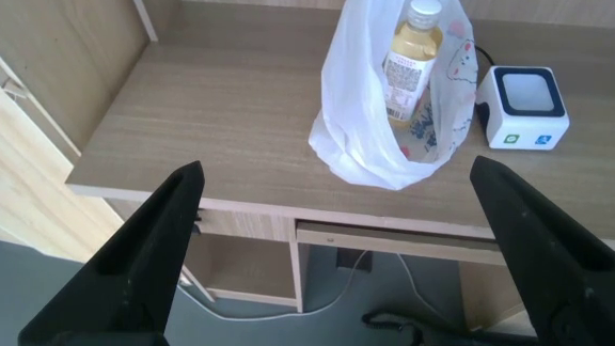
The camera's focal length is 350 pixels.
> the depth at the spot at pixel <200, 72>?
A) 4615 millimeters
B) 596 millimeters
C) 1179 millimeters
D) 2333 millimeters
B) 596 millimeters
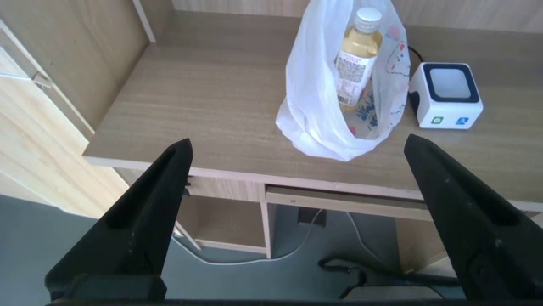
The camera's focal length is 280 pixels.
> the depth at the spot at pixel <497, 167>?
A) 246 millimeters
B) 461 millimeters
B) 461 millimeters
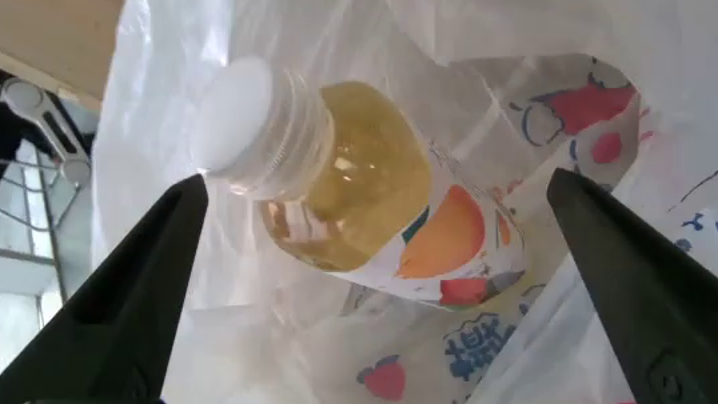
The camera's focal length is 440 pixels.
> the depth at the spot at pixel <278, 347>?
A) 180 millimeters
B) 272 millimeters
B) 272 millimeters
